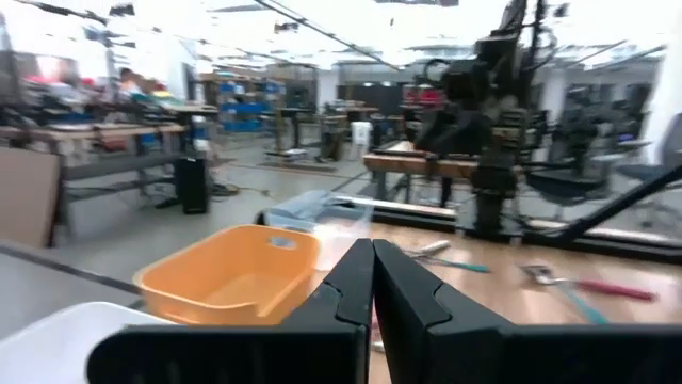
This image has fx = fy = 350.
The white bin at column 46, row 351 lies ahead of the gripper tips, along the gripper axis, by 11.8 cm.
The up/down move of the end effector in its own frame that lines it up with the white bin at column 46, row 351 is 15.7 cm down.
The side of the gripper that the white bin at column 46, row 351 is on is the left.
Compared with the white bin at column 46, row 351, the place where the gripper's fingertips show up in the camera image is higher.
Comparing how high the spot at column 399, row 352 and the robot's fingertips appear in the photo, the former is lower.
